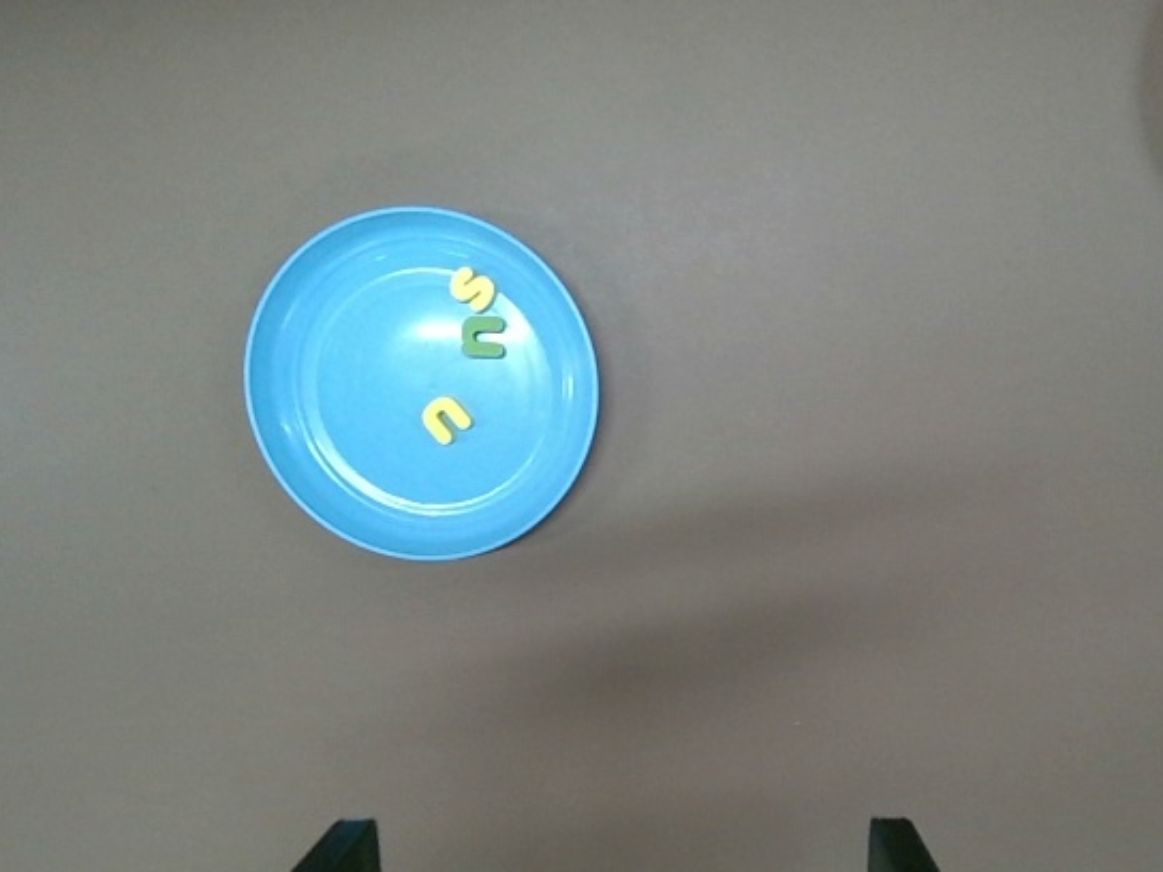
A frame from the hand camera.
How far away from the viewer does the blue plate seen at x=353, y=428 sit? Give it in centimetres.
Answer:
48.6
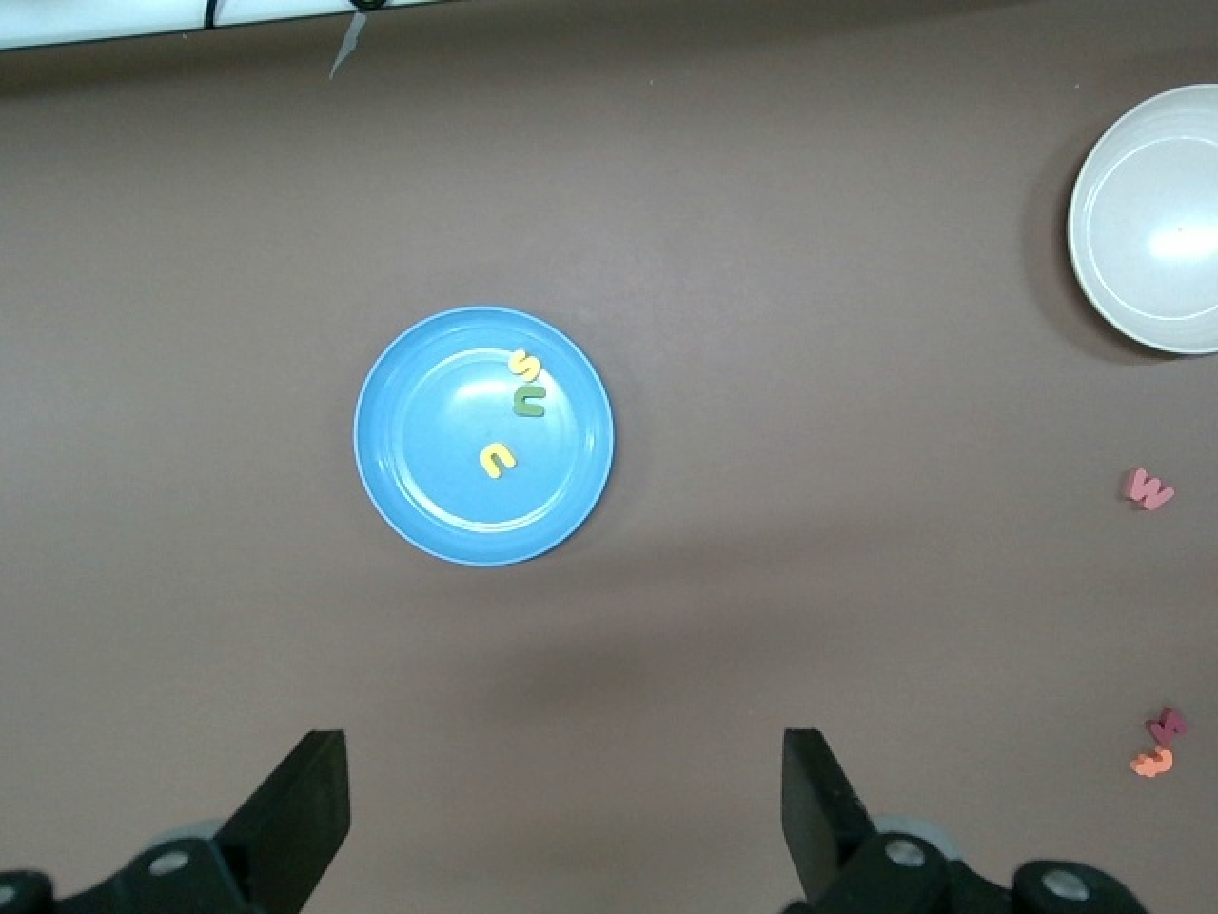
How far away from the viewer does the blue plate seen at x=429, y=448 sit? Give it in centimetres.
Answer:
57.9
